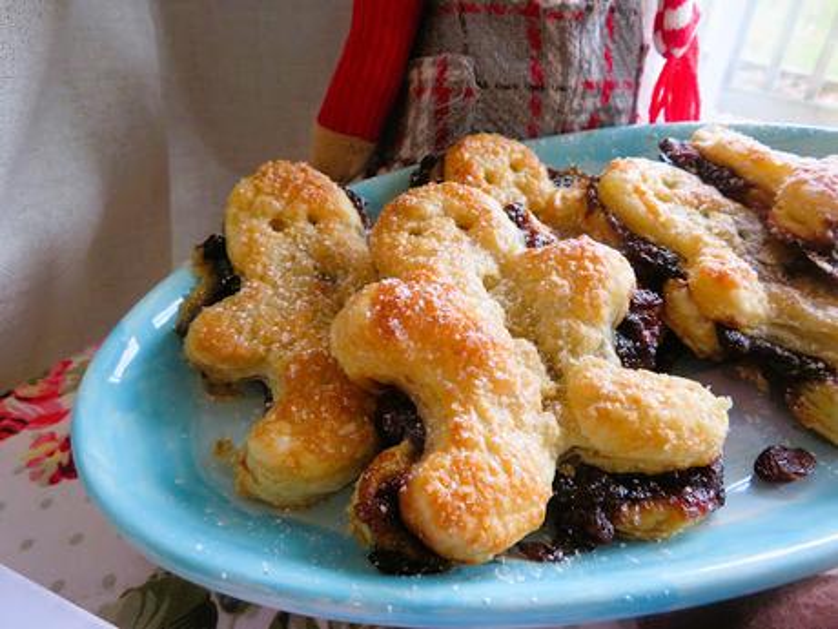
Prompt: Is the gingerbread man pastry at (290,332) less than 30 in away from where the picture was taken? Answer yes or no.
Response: Yes

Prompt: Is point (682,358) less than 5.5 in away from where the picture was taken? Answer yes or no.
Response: No

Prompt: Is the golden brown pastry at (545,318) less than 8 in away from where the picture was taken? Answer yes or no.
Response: No

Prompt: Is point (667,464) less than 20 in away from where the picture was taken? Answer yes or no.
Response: Yes

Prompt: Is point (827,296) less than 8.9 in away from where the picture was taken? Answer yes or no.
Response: No

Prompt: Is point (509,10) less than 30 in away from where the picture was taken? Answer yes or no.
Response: Yes

